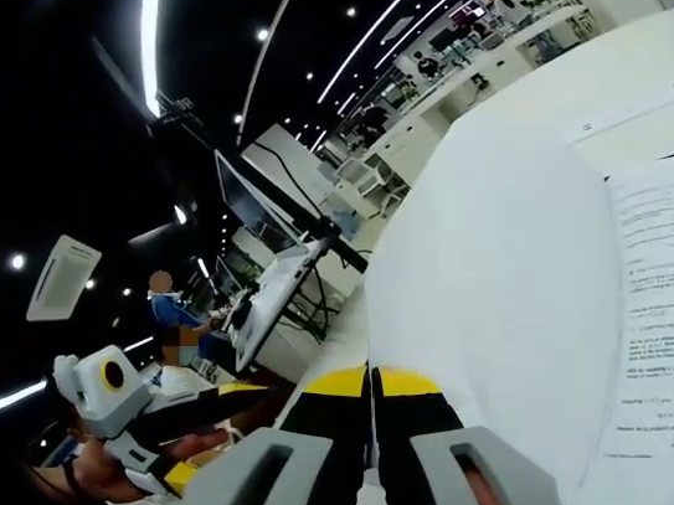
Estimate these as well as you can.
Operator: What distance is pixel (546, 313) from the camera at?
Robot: 15.2 centimeters.
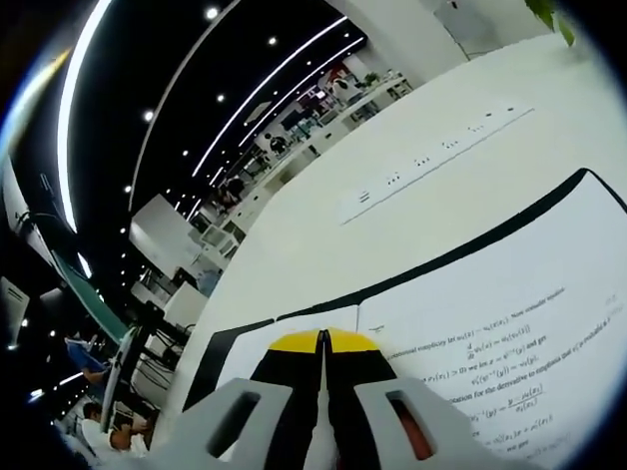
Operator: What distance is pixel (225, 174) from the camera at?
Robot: 529.3 centimeters.
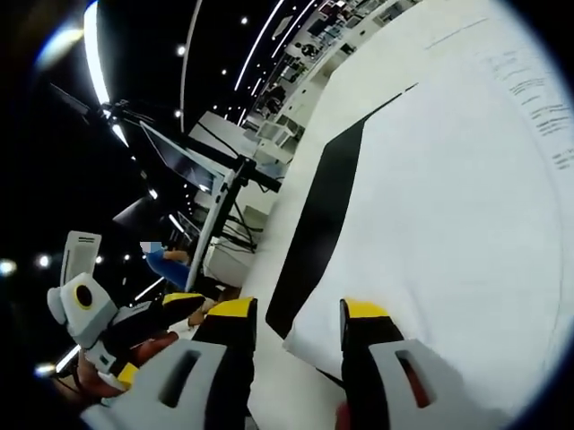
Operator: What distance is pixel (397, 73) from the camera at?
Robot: 20.5 centimeters.
